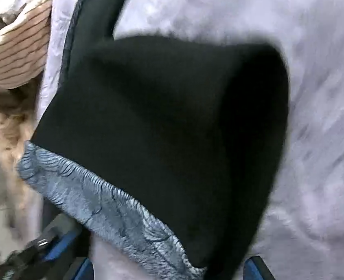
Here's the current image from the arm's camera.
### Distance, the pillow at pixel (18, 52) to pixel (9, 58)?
Just about 2.1 centimetres.

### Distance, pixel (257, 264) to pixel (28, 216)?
Just about 84.4 centimetres.

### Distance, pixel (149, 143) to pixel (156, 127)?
Just about 1.0 centimetres.

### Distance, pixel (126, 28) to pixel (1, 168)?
Just about 224.9 centimetres.

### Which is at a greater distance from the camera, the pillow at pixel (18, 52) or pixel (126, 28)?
The pillow at pixel (18, 52) is deeper.

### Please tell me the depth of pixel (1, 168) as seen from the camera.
Estimated at 186.3 centimetres.

